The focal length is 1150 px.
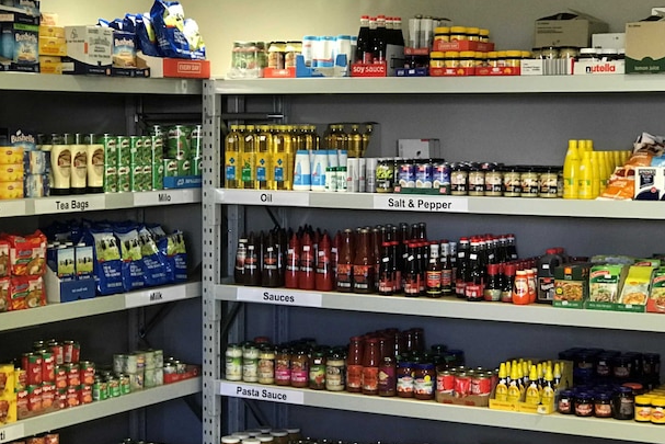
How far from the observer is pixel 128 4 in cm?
619

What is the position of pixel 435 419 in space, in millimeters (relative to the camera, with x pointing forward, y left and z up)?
(5192, -463, -887)

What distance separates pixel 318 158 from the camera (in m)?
5.46

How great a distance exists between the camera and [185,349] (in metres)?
6.40

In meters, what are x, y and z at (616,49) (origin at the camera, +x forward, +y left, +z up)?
(4.78, -1.18, 0.72)

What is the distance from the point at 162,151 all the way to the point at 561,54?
2.01m

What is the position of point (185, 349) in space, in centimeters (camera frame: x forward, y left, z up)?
(640, 81, -70)

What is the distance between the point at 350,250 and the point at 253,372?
0.83 metres

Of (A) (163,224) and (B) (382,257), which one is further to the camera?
(A) (163,224)

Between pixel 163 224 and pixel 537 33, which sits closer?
pixel 537 33

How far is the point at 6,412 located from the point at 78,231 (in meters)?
0.98

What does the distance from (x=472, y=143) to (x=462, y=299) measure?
2.76ft

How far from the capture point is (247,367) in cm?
575

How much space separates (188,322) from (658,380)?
2.60 m

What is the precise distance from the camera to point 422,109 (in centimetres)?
569

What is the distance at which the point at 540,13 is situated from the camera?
535 cm

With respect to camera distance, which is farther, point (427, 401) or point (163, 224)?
point (163, 224)

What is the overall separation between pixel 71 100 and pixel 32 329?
1.17 metres

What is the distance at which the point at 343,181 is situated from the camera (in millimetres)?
5416

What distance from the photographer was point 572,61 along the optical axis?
4.82 meters

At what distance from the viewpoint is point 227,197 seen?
569 cm
